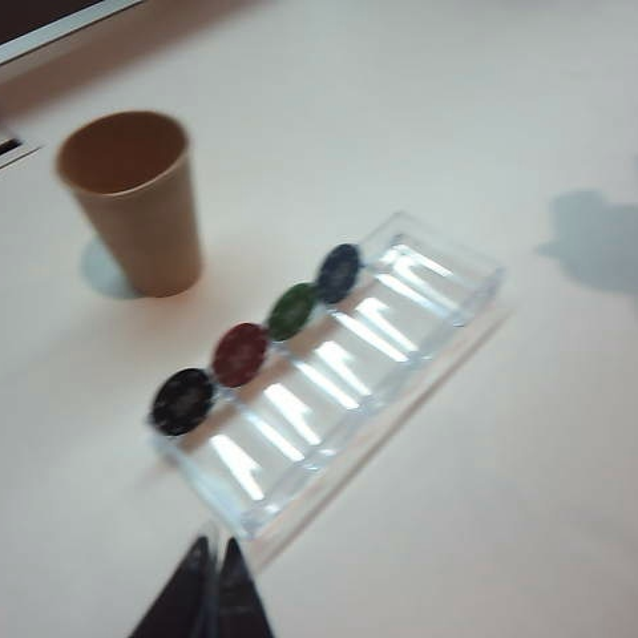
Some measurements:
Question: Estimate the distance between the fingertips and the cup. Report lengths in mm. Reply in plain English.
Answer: Straight-line range from the fingertips to the cup: 244 millimetres.

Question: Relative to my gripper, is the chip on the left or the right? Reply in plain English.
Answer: The side of the gripper that the chip is on is the left.

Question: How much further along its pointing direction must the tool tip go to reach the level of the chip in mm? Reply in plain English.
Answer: Along where the gripper points, the separation between its tips and the chip is 181 millimetres.

